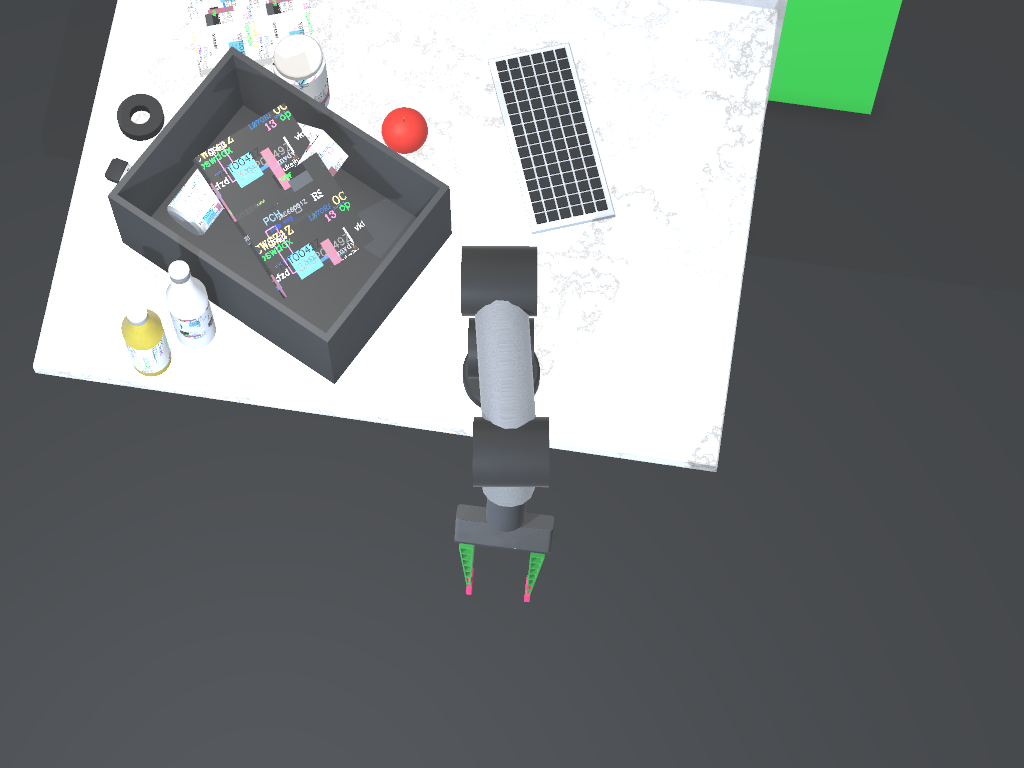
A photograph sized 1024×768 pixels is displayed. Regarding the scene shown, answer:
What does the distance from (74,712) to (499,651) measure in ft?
2.475

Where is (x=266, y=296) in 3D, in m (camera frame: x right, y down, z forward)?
(-0.354, -0.126, 3.945)

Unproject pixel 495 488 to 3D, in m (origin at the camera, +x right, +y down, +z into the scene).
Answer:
(-0.021, 0.131, 3.433)

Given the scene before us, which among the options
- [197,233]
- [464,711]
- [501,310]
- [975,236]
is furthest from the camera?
[975,236]

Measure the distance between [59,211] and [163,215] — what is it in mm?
1032

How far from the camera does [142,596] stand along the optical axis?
4.885 meters

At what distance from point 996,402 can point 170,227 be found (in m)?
1.668

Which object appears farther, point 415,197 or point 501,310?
point 415,197

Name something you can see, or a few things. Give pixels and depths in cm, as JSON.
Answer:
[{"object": "bottle", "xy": [146, 341], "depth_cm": 396.2}, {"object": "book", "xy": [283, 200], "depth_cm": 397.7}]

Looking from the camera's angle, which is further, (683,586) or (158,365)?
(683,586)

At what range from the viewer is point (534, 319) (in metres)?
4.116

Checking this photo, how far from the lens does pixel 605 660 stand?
484.5 cm

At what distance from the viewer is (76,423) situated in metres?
5.002

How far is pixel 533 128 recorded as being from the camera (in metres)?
4.210

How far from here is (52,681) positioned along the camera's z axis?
4830 mm

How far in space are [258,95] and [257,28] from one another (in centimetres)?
15.4

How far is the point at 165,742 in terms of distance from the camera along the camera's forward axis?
4.792m

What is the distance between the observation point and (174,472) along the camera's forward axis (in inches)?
195.60
